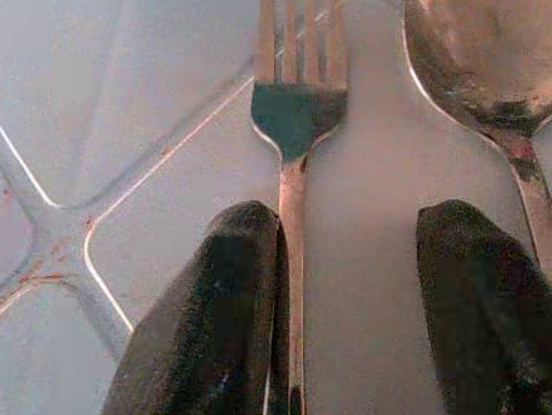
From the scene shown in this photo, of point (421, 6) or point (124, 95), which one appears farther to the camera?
point (124, 95)

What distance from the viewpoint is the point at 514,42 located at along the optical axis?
106 millimetres

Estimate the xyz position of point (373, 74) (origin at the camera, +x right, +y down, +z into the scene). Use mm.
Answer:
(24, -33, 124)

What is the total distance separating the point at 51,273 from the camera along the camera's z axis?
111mm

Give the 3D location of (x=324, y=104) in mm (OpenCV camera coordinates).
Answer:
(12, -25, 121)

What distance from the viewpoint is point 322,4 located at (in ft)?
0.453

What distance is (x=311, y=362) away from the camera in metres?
0.094

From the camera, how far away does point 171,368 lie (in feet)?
0.203

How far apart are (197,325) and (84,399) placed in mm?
45

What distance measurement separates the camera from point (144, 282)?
0.107m

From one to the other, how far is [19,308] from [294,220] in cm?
6.0

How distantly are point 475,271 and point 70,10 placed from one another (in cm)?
14.0

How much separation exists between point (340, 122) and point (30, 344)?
0.266 feet

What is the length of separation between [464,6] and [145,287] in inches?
3.59

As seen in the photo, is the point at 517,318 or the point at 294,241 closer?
the point at 517,318

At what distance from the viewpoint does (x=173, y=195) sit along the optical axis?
0.116 metres

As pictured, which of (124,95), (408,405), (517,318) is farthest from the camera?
(124,95)

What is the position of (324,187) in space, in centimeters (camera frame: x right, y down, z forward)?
(1.1, -0.4, 11.1)

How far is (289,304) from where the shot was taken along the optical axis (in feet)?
0.326

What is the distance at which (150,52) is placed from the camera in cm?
14.0

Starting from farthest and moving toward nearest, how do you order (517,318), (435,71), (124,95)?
(124,95) → (435,71) → (517,318)

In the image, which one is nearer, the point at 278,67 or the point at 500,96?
the point at 500,96

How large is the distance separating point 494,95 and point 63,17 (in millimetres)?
125
